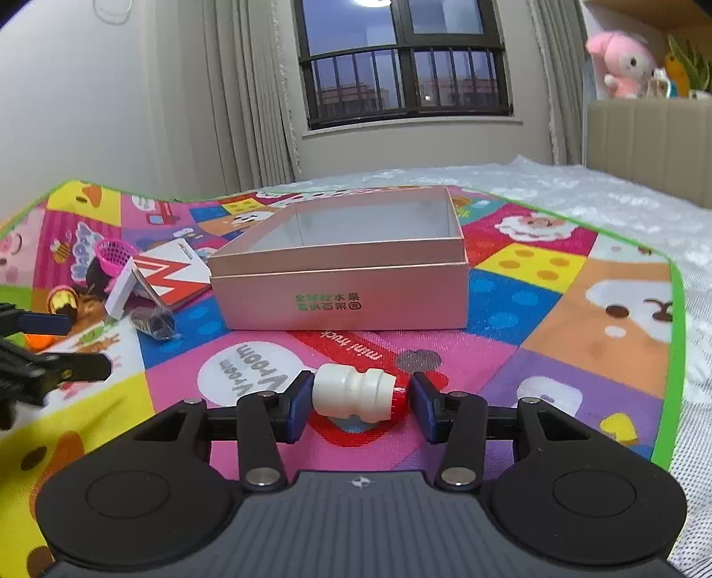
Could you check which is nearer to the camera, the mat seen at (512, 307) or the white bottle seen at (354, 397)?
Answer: the white bottle
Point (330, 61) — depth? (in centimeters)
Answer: 182.3 cm
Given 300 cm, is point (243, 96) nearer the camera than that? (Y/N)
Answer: Y
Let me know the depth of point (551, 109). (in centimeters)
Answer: 165.8 cm
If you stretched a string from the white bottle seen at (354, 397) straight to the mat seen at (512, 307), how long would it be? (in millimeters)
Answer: 168 mm
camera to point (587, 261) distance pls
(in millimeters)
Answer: 295 mm
